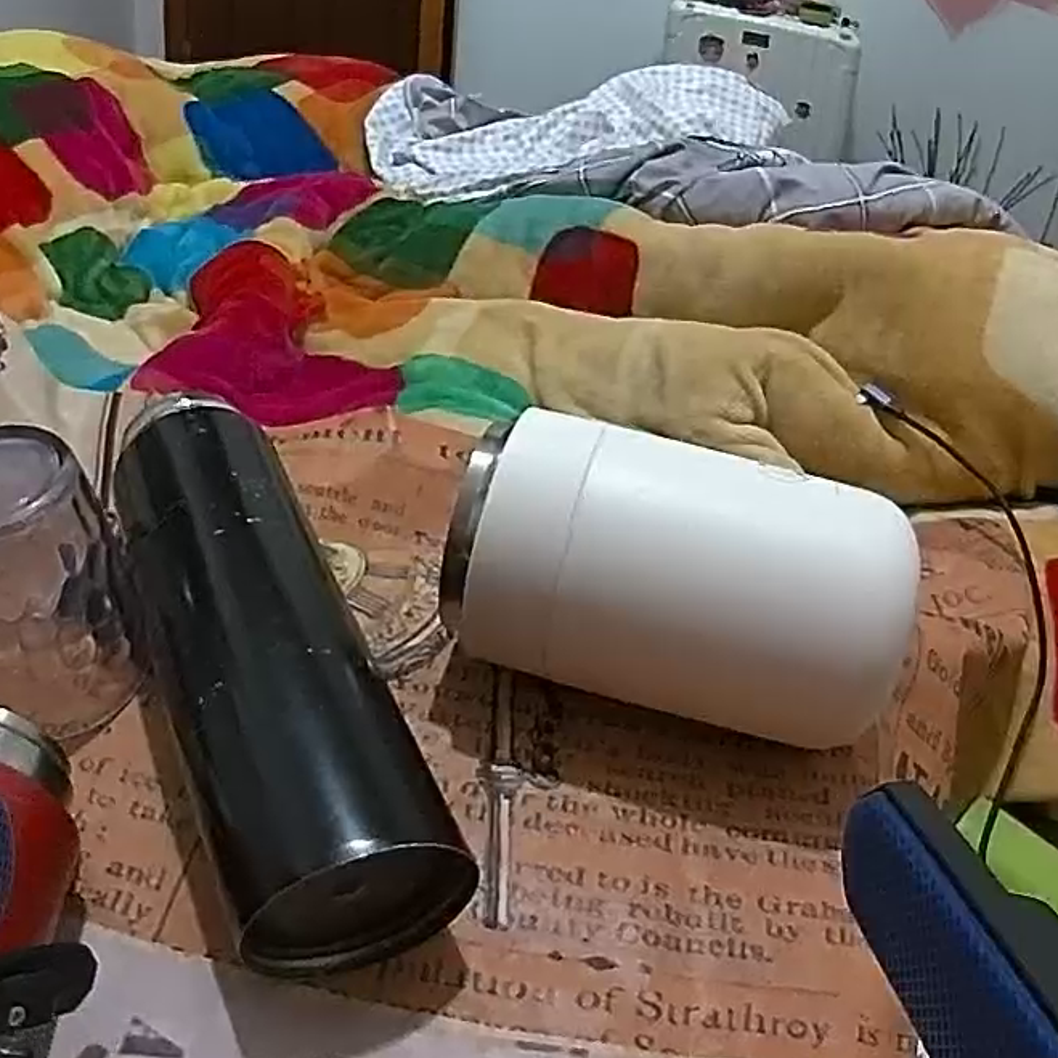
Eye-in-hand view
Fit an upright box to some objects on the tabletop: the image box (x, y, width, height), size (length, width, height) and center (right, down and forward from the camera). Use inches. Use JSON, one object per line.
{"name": "black cylindrical tumbler", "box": [112, 395, 366, 581], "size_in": [7.4, 2.3, 2.5], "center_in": [-3.3, 1.7, 11.4]}
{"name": "white cylindrical container", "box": [442, 408, 478, 340], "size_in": [5.4, 2.0, 3.4], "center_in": [1.7, 1.1, 12.0]}

